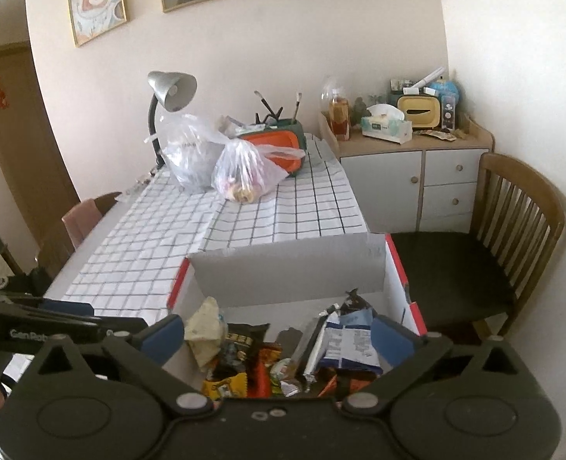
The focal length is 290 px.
[INFO] camera depth of the surface at (430,246): 94 cm.
[INFO] the wooden chair at (518,227) depth (from camera): 72 cm.
[INFO] closest to lens, the surface at (472,124) or the surface at (518,300): The surface at (518,300).
[INFO] distance camera to the surface at (247,69): 99 cm.
